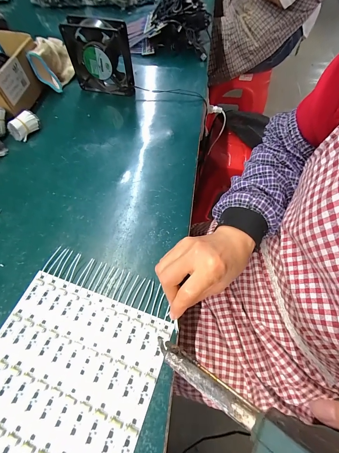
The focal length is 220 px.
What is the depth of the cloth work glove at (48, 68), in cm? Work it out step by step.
Endpoints: (36, 37), (62, 92)
True size ≈ 13.6 cm
Size in pixels = sqrt((62 - 36)^2 + (92 - 37)^2) = 61 px
Distance from the camera = focal length * true size / size in pixels = 220 * 13.6 / 61 = 49.0 cm
